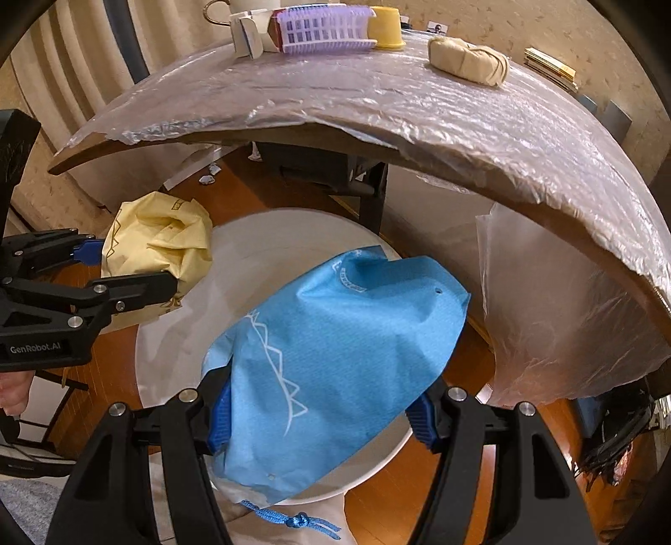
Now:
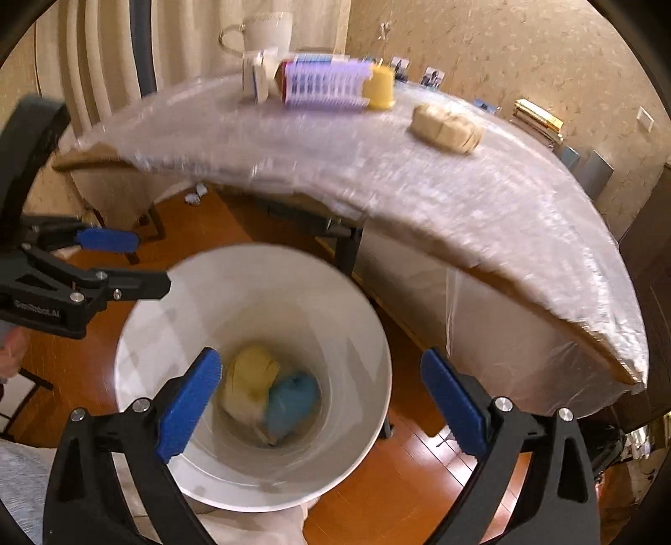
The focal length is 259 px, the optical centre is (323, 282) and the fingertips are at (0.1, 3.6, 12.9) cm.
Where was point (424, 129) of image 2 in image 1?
[445, 61]
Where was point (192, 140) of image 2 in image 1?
[182, 104]
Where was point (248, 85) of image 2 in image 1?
[239, 44]
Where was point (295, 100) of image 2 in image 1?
[293, 48]
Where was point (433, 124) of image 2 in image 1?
[454, 55]
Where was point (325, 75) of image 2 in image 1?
[323, 18]
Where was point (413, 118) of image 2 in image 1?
[430, 52]
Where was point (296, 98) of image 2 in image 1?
[295, 46]
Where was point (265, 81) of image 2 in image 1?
[257, 36]
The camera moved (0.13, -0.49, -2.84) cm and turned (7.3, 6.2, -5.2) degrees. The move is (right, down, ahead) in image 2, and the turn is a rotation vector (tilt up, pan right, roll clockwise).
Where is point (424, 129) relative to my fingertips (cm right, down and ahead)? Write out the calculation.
Same point in image 1: (445, 61)
Lens distortion: too large to triangulate
Depth ≈ 17.0 cm
Right of the camera ≈ 8.1 cm
Down from the camera ≈ -12.3 cm
From the fingertips = (right, down, depth) - fingertips = (8.1, -12.3, 17.0) - (0.1, 3.6, 12.9) = (8.0, -15.9, 4.1) cm
Is that point where the fingertips would close? no
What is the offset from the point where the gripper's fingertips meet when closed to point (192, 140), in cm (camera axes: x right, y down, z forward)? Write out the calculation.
Same point in image 1: (182, 104)
Lens distortion: too large to triangulate
Depth ≈ 15.1 cm
Right of the camera ≈ -9.6 cm
Down from the camera ≈ -10.5 cm
From the fingertips = (right, down, depth) - fingertips = (-9.6, -10.5, 15.1) - (0.1, 3.6, 12.9) = (-9.7, -14.1, 2.2) cm
Is that point where the fingertips would close? no
